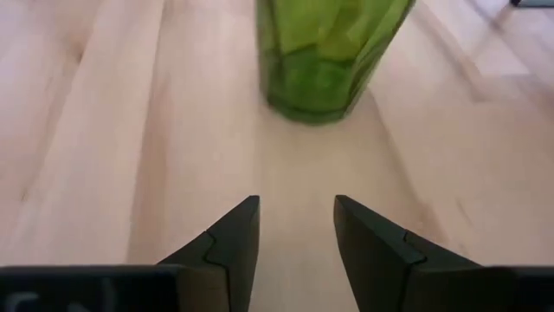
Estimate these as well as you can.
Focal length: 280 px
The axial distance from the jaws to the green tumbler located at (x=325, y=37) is 0.035 m.
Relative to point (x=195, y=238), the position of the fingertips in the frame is higher.
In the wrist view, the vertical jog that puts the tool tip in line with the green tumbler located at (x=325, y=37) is 0.062 m up.
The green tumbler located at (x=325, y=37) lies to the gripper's right.
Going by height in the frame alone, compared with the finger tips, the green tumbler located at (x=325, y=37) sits higher.
